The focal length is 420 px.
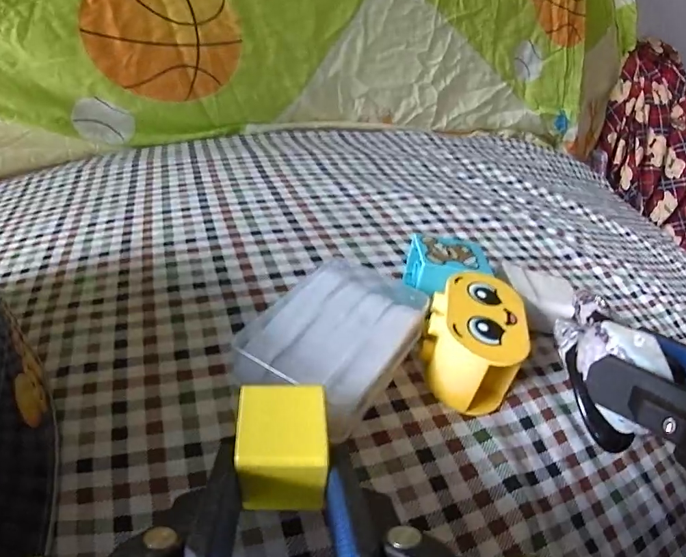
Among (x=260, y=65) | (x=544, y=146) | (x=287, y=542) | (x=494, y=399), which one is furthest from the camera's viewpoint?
(x=544, y=146)

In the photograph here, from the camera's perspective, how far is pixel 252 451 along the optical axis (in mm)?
99

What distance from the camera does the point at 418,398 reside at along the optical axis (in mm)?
166

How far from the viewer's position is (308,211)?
0.974 ft

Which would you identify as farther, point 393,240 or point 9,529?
point 393,240

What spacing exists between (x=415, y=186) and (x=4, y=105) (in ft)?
1.319

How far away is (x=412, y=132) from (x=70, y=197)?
39.3 centimetres

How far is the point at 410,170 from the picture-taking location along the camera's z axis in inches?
15.83

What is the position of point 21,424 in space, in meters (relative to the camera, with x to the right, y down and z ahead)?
(-0.097, 0.041, 0.094)

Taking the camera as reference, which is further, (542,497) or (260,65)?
(260,65)

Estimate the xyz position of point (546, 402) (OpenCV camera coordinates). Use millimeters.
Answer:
(97, 53, 173)

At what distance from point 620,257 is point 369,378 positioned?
324mm

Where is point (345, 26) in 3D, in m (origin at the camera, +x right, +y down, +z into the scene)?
(0.013, -0.278, 0.400)

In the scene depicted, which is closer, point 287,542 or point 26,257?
point 287,542

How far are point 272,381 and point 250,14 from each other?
371mm

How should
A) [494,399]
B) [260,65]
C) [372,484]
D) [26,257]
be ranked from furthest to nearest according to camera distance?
[260,65] → [26,257] → [494,399] → [372,484]

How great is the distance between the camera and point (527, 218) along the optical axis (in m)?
0.352

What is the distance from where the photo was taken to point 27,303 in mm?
182

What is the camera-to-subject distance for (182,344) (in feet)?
0.567

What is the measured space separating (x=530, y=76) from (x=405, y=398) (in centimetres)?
57.4

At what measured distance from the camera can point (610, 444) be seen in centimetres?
13.2

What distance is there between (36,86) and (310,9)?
27.8cm

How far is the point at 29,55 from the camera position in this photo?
0.264 meters
